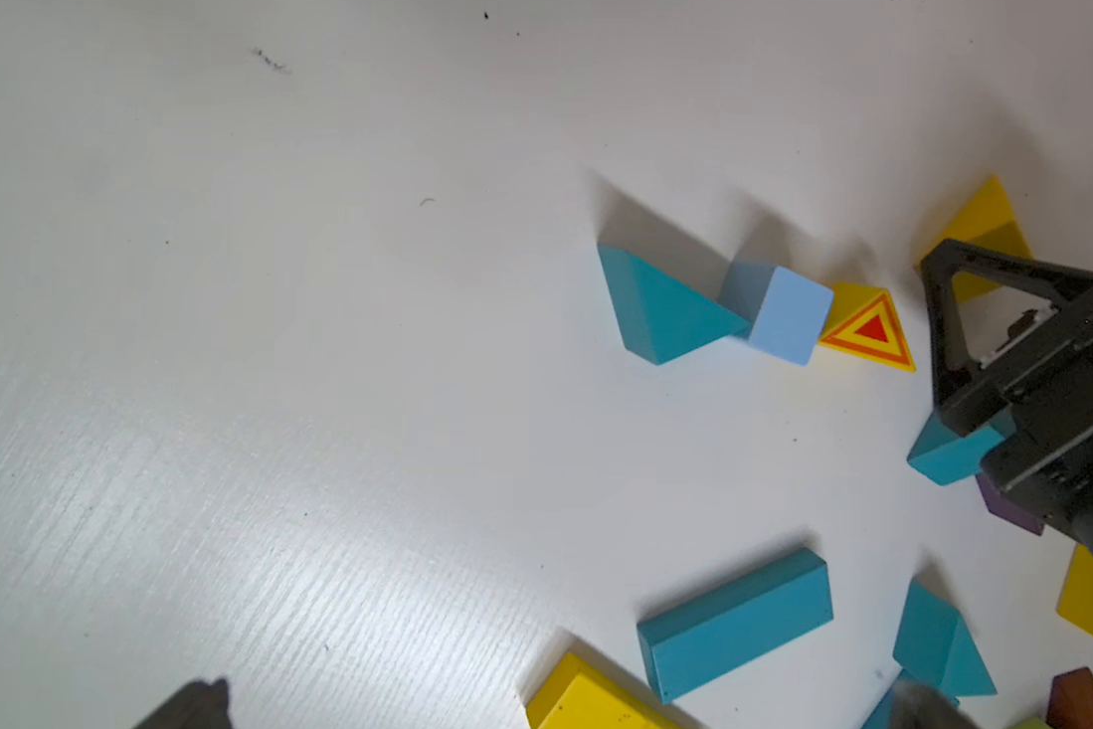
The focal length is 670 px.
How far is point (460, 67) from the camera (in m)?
0.227
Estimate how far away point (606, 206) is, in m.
0.251
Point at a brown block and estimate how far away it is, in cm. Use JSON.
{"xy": [1081, 718], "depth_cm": 37.7}
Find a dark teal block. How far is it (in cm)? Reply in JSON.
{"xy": [703, 638], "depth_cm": 28.3}
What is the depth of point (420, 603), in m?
0.255
